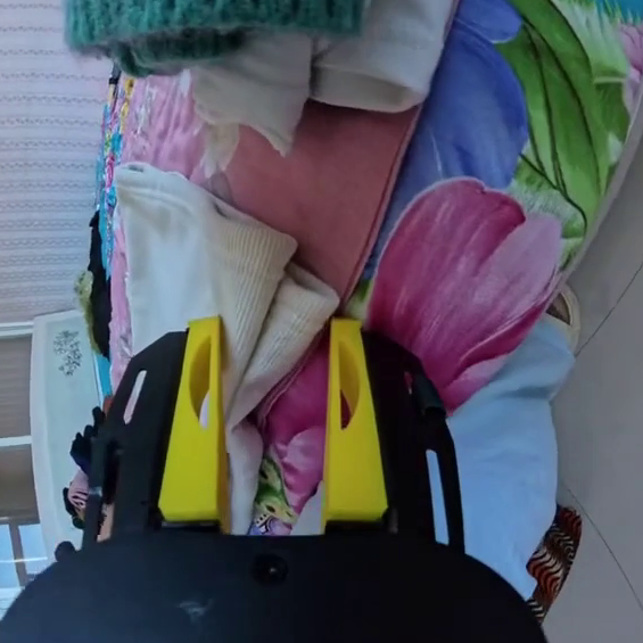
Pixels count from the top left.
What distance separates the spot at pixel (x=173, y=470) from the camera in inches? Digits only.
2.4
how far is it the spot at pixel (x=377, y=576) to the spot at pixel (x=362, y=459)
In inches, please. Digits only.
1.1
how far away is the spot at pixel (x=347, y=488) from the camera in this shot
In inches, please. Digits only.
2.6
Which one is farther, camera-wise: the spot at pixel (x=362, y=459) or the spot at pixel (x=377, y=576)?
spot at pixel (x=362, y=459)
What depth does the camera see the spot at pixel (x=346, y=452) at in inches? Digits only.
2.8
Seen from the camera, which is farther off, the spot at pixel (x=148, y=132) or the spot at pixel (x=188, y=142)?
spot at pixel (x=148, y=132)
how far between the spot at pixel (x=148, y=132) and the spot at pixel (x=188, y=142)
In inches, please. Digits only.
8.9
